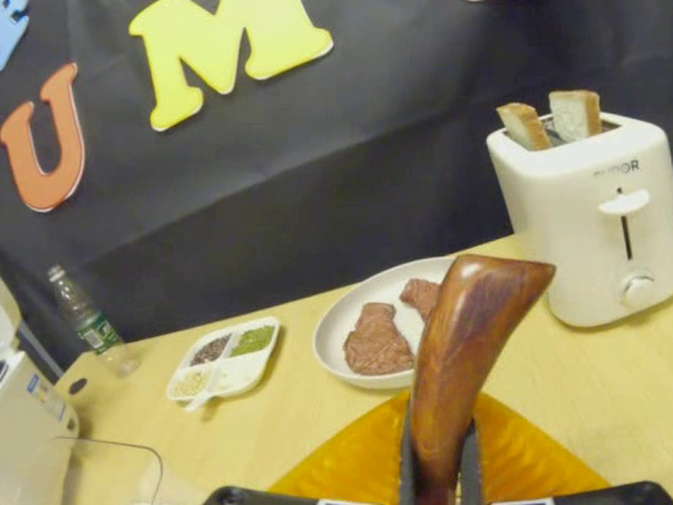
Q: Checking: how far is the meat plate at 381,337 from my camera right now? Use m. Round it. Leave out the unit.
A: 0.39
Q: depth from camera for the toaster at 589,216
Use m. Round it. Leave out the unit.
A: 0.22
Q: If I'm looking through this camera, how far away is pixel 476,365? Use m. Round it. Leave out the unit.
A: 0.09
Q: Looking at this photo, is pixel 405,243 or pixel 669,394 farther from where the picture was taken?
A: pixel 405,243
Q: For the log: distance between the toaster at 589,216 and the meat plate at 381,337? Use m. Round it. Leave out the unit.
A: 0.25
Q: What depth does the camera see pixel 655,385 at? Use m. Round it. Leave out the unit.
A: 0.19
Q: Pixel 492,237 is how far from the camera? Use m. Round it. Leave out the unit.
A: 0.59
